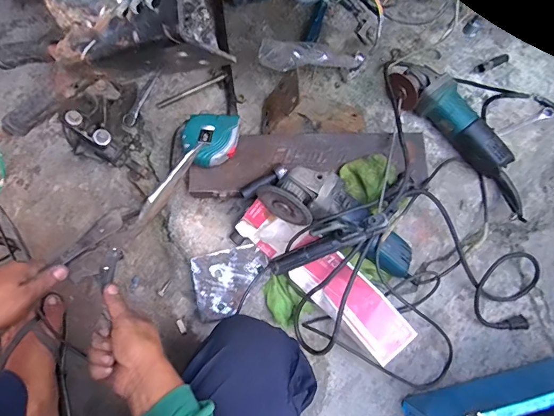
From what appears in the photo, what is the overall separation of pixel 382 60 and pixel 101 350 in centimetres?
74.1

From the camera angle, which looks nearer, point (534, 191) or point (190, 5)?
point (190, 5)

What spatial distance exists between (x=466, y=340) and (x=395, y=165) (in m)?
0.363

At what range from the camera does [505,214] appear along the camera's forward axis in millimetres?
750

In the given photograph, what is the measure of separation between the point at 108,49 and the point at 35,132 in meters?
0.624

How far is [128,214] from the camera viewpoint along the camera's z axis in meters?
0.577

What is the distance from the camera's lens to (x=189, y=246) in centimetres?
69.1

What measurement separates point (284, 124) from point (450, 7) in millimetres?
533

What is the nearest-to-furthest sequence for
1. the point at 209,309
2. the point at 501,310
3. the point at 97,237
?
the point at 97,237 < the point at 209,309 < the point at 501,310

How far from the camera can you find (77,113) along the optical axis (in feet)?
2.166

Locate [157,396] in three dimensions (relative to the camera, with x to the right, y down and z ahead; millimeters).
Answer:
(-131, 206, 410)

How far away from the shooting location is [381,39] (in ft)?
2.696

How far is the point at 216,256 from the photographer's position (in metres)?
0.677

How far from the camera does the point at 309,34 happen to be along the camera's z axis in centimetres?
77.4

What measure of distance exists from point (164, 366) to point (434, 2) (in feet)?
3.058

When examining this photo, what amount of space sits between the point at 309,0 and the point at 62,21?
10.87 inches

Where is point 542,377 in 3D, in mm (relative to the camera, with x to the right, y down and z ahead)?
(437, 280, 618)

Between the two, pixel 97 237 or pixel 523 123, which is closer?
pixel 97 237

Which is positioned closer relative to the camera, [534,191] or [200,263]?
[200,263]

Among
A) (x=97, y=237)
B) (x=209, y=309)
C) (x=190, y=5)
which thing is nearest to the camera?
(x=190, y=5)

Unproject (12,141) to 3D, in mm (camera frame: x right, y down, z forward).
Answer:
(-541, -136, 767)

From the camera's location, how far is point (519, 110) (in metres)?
0.799

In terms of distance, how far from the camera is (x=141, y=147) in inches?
30.67
